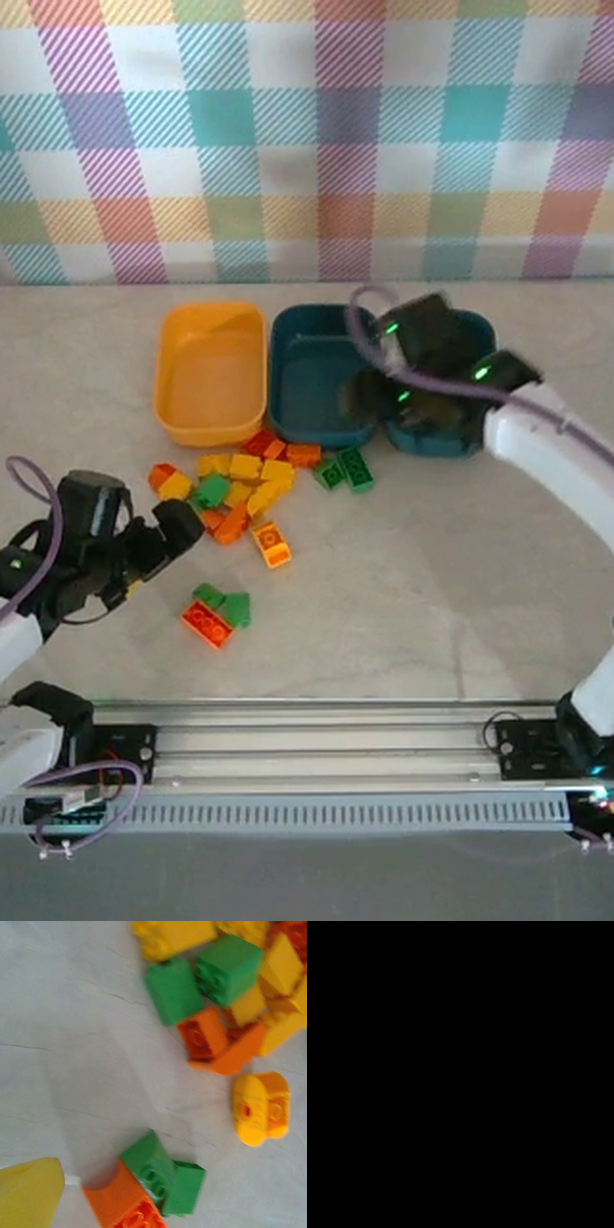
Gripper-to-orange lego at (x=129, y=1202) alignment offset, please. left by 4 centimetres and down by 7 centimetres
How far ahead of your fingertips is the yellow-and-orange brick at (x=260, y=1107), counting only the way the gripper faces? 11 centimetres
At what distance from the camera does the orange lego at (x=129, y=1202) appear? 15 centimetres
